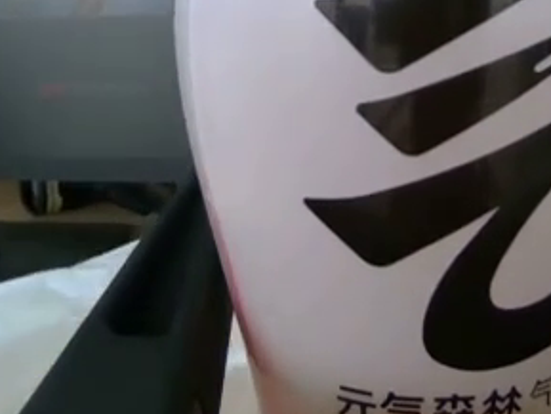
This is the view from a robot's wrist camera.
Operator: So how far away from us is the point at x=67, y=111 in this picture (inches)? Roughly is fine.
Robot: 16 in
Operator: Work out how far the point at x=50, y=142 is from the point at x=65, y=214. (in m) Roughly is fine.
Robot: 0.23 m
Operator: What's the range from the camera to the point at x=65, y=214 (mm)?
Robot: 617 mm
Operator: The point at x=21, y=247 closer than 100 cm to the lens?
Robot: yes
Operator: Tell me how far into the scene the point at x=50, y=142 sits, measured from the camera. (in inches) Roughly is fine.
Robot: 16 in
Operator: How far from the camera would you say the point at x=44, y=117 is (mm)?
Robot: 401 mm
